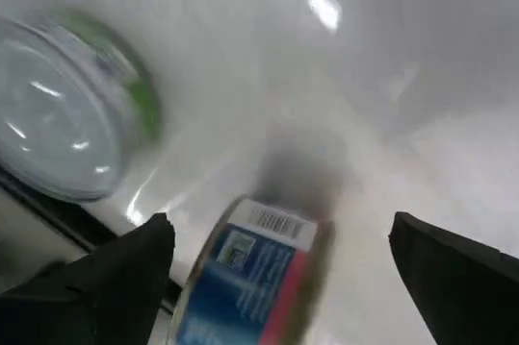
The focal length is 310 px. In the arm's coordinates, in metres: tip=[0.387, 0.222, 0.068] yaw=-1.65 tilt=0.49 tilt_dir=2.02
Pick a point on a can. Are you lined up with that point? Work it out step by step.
Can: at (248, 293)
Going straight down, the gripper lands at: (317, 165)
Gap right in the image ≈ -0.006 m
Gap up in the image ≈ -0.017 m
Image right, in the arm's axes = (cos(yaw), sin(yaw)) = (cos(-1.65), sin(-1.65)) = (-0.079, -0.997)
Image up, in the arm's axes = (-sin(yaw), cos(yaw)) = (0.997, -0.079)
Move = gap right × image right + gap up × image up = -0.006 × (-0.079, -0.997) + (-0.017) × (0.997, -0.079) = (-0.016, 0.007) m
Target = tip + move = (0.387, 0.222) + (-0.016, 0.007) = (0.371, 0.229) m
Distance to move = √((-0.016)² + 0.007²) = 0.017 m
Lined up (within 0.02 m)? 0.017 < 0.02, so yes
